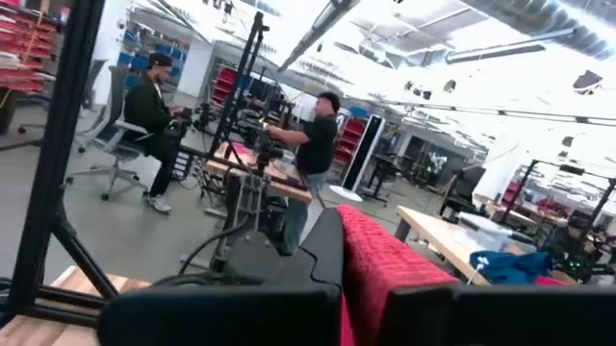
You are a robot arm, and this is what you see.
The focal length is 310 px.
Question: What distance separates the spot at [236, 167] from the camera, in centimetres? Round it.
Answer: ~231 centimetres

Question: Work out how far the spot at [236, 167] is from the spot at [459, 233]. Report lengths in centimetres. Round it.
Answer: ~160 centimetres

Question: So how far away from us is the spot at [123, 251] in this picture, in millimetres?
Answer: ~2288 millimetres

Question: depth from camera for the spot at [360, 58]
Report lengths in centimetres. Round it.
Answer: ~540 centimetres

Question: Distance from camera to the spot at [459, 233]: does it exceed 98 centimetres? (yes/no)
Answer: Yes

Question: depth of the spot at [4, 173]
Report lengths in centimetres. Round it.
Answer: ~265 centimetres

